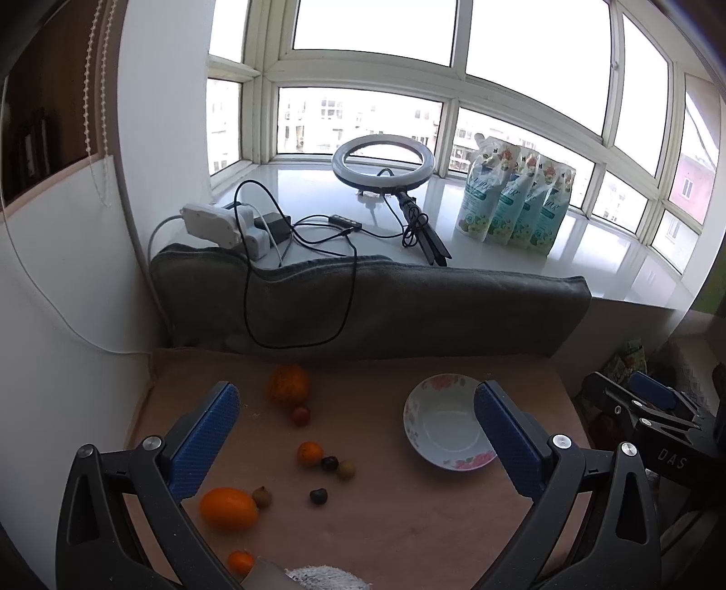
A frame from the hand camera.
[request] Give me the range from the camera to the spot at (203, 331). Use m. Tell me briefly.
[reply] Close to 0.452 m.
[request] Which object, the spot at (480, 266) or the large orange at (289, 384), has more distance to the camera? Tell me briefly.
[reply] the spot at (480, 266)
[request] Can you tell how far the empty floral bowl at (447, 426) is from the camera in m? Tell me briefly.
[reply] Around 0.419 m.
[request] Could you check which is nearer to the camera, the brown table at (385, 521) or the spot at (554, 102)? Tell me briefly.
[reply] The brown table at (385, 521) is nearer the lens.
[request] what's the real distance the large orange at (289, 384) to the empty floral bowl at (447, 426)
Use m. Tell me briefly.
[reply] Straight line: 0.266 m.
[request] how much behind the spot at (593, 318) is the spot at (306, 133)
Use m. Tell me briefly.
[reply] The spot at (306, 133) is 0.449 m farther back.
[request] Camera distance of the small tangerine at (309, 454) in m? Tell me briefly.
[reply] Approximately 0.347 m.
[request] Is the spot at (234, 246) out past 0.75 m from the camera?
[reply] No.
